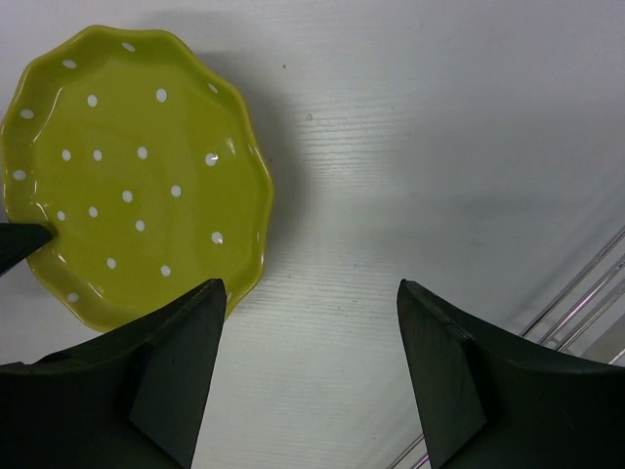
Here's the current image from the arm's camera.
How far are the point at (450, 296) and the point at (522, 233) from each other? Report lengths in centimetres. Number only.
6.0
How far from the camera would you say the point at (522, 233) is? Report lengths in centimetres. Number only.
23.8
At what distance from the camera does the point at (450, 296) appear? Report lengths in centimetres. Number only.
25.5
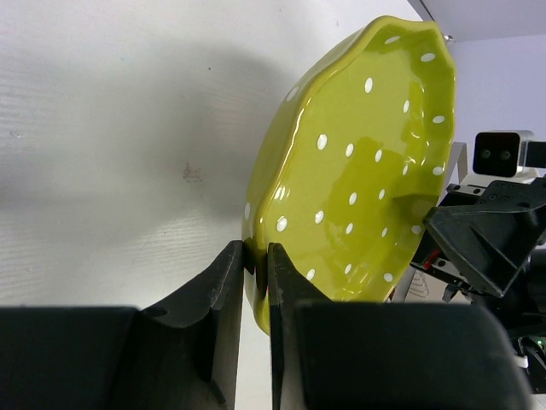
How far are the point at (322, 145) and the point at (276, 28) from each other? Report lengths in centimetres. Number only.
17.0
How far from the camera would you say the point at (26, 264) is? Report lengths in centimetres. Number only.
18.0
At what distance from the camera does the point at (212, 392) appear? Report lengths in centimetres. Number only.
7.2
